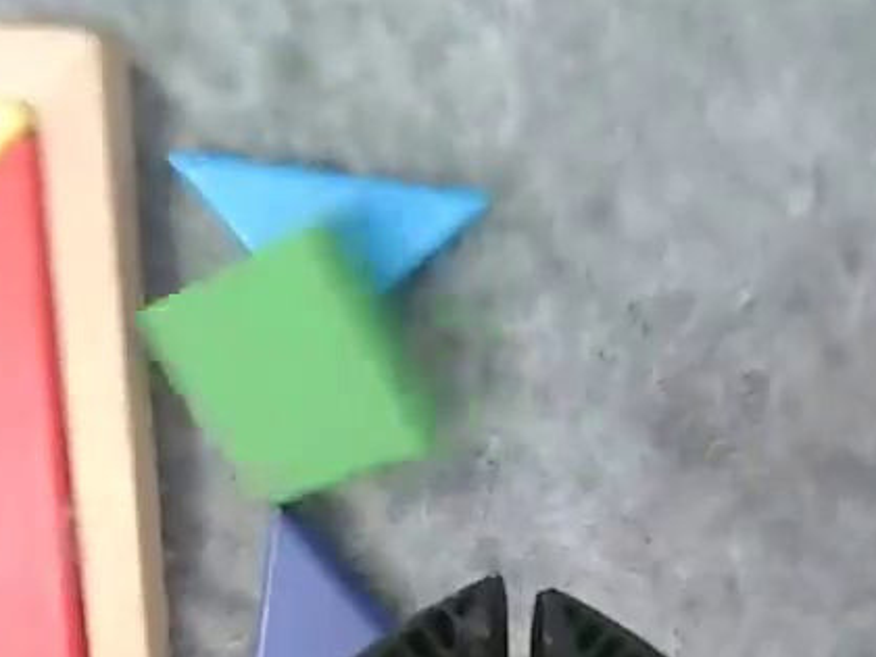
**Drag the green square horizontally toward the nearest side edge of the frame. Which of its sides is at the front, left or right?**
left

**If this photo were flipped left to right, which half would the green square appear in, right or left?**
right

